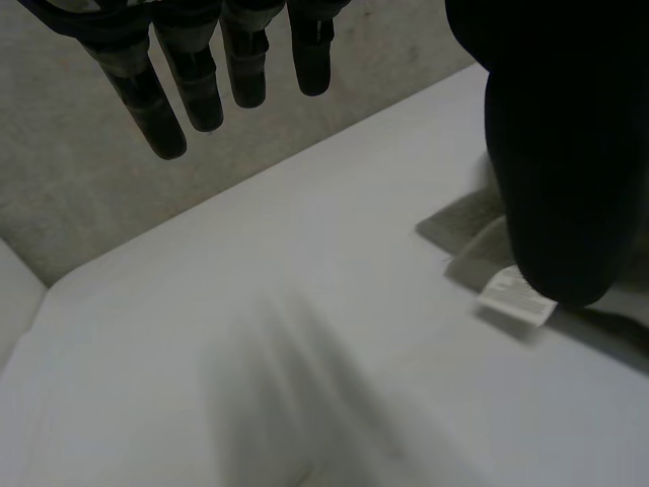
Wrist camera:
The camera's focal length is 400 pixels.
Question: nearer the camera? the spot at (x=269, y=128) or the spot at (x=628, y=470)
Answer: The spot at (x=628, y=470)

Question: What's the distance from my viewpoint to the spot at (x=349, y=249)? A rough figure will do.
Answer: 15in

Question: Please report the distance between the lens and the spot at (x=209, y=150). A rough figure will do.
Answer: 27in

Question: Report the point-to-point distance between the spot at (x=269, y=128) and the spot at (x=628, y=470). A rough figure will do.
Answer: 26in

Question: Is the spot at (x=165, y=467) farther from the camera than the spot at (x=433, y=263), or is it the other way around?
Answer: The spot at (x=433, y=263)

